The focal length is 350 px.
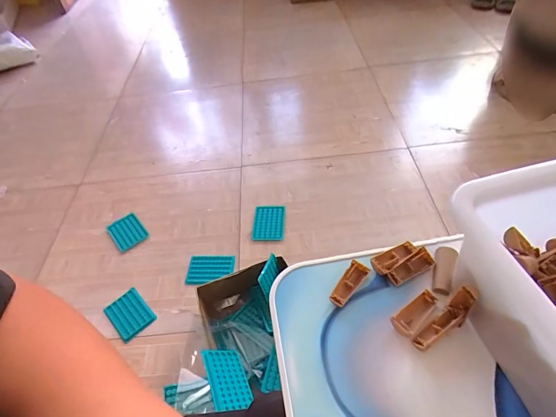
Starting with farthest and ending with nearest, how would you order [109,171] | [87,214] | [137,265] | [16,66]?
1. [16,66]
2. [109,171]
3. [87,214]
4. [137,265]

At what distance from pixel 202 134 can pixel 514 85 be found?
1282 millimetres

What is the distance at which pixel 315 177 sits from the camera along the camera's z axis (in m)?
1.23

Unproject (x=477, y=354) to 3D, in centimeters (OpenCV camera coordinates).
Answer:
(17.0, 12.5, 30.0)

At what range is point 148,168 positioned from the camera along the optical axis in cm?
131.1

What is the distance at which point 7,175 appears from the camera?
1429 mm

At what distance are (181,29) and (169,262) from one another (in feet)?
5.50

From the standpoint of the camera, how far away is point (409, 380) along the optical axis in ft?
0.95

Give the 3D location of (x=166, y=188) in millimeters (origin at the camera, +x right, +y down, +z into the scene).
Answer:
(-398, -72, 1247)

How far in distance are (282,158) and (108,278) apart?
70.8 cm

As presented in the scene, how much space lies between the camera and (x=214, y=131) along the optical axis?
1376mm

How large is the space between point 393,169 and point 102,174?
1071 mm

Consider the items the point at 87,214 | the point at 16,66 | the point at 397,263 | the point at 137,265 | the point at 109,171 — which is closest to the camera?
the point at 397,263

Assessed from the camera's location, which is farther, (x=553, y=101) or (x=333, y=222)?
(x=553, y=101)

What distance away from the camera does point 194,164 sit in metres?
1.34

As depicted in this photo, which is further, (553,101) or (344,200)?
(553,101)

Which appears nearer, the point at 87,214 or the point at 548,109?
the point at 87,214

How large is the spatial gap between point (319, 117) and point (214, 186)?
0.54 metres

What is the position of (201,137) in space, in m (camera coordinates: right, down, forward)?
(-0.308, -0.284, 1.409)

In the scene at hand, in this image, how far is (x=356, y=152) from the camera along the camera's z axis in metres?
1.30

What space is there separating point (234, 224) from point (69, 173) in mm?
725

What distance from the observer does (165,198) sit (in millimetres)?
1213

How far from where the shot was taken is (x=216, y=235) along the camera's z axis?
3.524ft
